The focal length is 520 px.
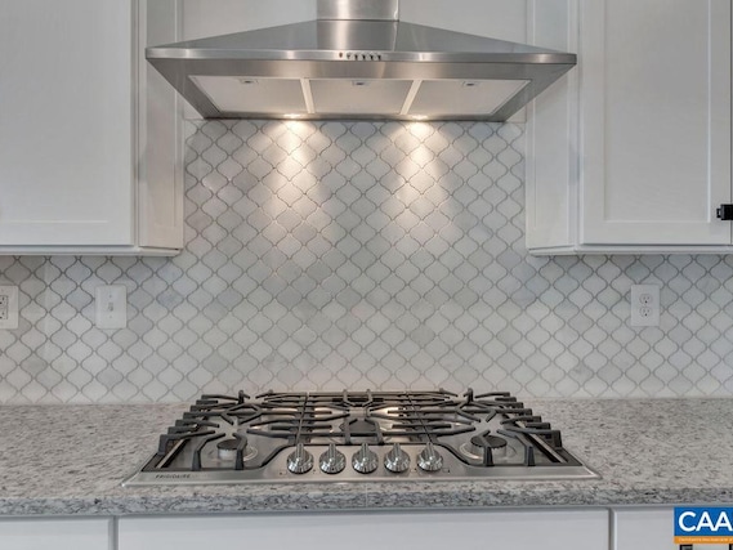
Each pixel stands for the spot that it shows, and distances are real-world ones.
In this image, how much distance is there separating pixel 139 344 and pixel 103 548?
2.43 feet

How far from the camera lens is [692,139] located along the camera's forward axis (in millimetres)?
1401

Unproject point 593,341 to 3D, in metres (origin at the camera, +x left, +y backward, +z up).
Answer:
(-0.73, -1.71, -0.22)

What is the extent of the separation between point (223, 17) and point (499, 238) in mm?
1087

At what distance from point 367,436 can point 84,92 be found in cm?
111

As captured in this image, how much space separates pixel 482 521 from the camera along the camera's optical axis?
1.03 metres

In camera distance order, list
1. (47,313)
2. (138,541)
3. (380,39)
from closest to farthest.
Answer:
(138,541), (380,39), (47,313)

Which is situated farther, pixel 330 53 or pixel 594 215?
pixel 594 215

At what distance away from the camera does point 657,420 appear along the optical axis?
4.85 ft

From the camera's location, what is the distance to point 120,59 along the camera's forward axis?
4.27ft

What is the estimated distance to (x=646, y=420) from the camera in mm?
1477

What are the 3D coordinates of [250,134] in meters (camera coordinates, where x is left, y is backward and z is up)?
(0.37, -1.63, 0.44)

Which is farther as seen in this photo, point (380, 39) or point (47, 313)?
point (47, 313)

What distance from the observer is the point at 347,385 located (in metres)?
1.66

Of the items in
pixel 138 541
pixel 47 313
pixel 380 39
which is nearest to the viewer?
pixel 138 541

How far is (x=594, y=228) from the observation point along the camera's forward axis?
4.52ft

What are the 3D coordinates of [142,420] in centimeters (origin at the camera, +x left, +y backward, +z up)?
(63, -145, -41)

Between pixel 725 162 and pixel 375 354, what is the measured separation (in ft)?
3.61

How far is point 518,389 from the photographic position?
1.70 m

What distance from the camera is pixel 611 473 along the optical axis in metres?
1.09

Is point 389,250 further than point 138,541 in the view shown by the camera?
Yes

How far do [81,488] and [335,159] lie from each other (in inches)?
44.0

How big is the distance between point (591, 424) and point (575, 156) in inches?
28.5
